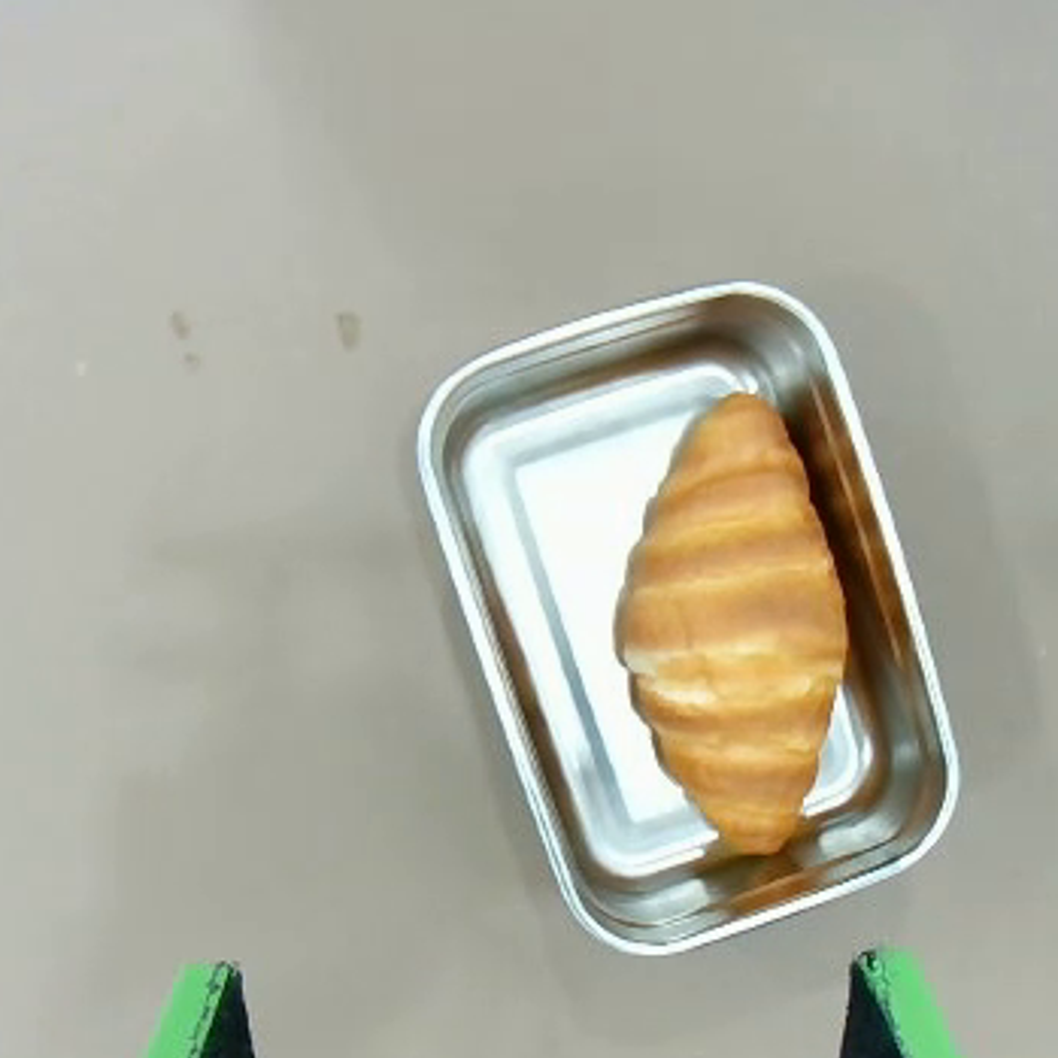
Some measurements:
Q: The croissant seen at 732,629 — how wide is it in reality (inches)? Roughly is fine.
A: That'd be about 3 in.
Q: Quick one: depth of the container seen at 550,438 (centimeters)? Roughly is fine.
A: 36 cm or so.
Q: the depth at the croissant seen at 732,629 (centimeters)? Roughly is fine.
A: About 32 cm from the camera.
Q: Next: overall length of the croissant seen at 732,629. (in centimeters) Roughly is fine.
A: 12 cm, roughly.
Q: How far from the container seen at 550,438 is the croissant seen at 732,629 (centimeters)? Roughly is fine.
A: I get 9 cm.
